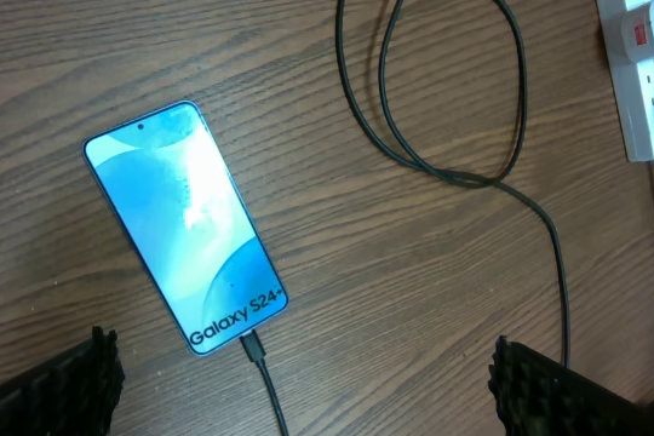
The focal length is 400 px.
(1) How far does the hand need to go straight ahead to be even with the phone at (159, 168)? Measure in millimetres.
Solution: roughly 167 millimetres
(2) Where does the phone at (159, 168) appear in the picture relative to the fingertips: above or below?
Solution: above
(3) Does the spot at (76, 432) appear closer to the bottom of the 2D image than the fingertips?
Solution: yes
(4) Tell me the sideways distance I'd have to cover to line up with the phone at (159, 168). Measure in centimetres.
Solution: left by 9.5 centimetres
